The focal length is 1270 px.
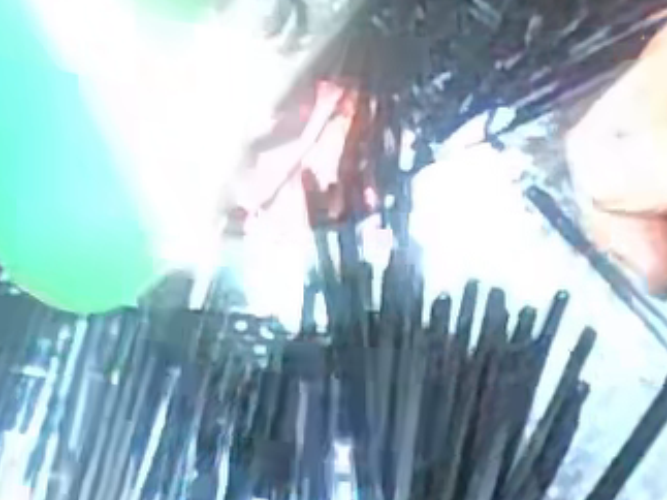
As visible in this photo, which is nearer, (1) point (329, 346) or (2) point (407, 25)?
(1) point (329, 346)

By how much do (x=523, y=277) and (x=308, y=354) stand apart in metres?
0.064

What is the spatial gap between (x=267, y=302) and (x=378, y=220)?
43mm

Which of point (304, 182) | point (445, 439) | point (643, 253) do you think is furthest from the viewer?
point (304, 182)

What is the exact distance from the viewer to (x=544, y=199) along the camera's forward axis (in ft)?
1.184

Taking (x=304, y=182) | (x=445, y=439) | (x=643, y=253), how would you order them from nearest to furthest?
1. (x=643, y=253)
2. (x=445, y=439)
3. (x=304, y=182)

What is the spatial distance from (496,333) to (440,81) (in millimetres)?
78

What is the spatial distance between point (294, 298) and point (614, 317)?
0.086 meters

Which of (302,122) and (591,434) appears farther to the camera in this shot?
(302,122)

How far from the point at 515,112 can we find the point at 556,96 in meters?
0.014

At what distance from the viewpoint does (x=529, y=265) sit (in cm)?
35.0

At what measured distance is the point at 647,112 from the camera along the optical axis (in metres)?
0.307

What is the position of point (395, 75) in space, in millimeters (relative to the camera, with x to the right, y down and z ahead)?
(18, -50, 368)

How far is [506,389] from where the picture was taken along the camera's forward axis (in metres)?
0.335

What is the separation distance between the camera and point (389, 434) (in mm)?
321

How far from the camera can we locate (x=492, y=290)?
348 millimetres

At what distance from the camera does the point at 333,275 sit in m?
0.346

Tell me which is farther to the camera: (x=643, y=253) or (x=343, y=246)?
(x=343, y=246)

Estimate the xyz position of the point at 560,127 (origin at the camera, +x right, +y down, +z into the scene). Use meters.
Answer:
(0.065, -0.035, 0.372)

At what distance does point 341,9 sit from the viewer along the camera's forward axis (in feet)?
1.141

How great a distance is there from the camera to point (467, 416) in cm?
33.0

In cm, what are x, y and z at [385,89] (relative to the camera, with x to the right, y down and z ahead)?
(1.5, -4.6, 36.7)

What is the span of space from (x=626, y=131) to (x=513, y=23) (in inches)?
3.29
